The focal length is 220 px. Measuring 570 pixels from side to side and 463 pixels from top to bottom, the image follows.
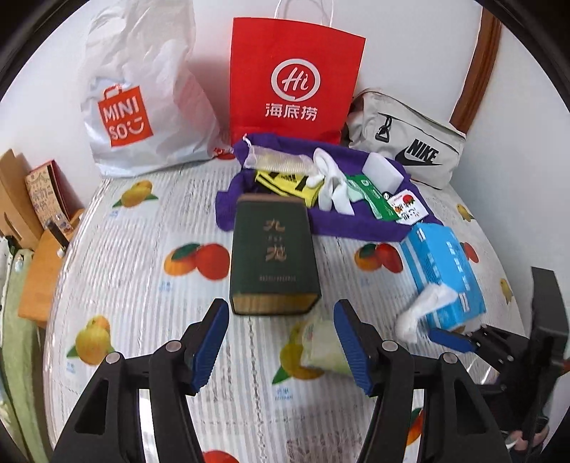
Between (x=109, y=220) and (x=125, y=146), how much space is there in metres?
0.121

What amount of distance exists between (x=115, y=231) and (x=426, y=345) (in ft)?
1.514

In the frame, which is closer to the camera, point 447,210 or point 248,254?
point 248,254

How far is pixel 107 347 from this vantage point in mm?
167

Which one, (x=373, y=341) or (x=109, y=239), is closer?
(x=373, y=341)

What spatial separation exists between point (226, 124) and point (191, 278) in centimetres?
35.2

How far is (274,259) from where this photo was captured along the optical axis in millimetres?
194

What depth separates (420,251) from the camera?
0.859ft

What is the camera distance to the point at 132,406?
0.049 meters

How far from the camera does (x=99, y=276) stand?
0.212m

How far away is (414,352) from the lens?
212 mm

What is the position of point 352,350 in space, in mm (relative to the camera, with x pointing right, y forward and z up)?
(31, 84, -45)

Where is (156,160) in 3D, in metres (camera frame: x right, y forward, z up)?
(-0.209, 0.304, 0.146)

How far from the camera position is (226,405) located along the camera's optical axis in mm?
163

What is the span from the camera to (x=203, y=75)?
0.338m

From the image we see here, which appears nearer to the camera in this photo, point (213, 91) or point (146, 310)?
point (146, 310)

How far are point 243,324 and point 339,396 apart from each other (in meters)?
0.127

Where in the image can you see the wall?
(213,42)
